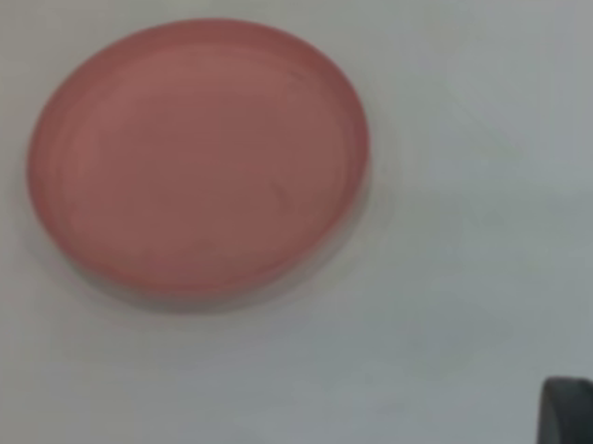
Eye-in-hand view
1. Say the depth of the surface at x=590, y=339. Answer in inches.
Approx. 17.7 inches.
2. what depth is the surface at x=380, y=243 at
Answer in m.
Approx. 0.488 meters.
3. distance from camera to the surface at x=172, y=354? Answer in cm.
Approx. 45.9 centimeters.
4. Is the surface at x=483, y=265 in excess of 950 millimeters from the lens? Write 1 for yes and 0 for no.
0
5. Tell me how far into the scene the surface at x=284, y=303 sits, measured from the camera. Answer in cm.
Approx. 47.1 centimeters.
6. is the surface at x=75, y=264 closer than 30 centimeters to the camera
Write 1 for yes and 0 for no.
0
